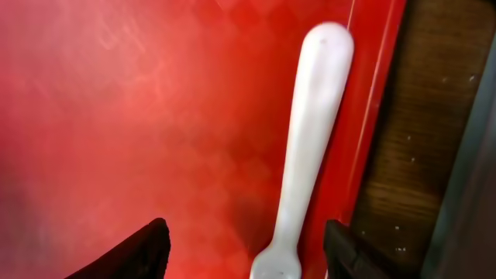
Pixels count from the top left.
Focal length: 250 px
Question: Tell me the gap between the fingertips and the red tray at pixel <147, 82>. (in centimeters) Number only.
Answer: 8.6

Question: how far in front of the tool tip is the white spoon at pixel <324, 63>, along the approach
(in centimeters) Number only.
Answer: 4.0

Question: lateral delta fingertips to the white spoon at pixel <324, 63>
(in centimeters)
Answer: 3.4 right

Question: wrist cam says up or down from the gripper axis for the white spoon at pixel <324, 63>?
Answer: up

